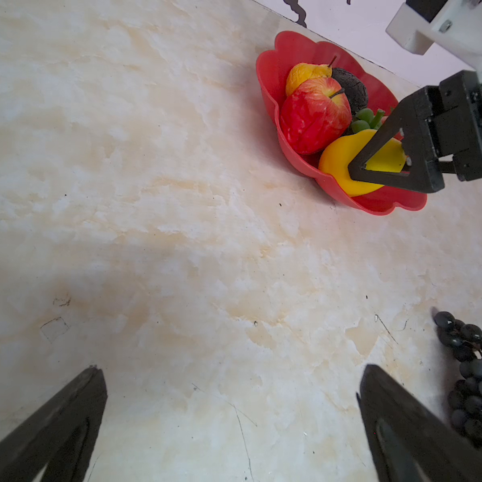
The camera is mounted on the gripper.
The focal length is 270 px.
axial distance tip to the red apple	23.5 cm
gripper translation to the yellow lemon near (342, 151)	right 11.4 cm, then up 3.3 cm, then forward 21.2 cm
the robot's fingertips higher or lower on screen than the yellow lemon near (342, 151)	lower
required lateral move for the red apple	right
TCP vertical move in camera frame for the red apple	up
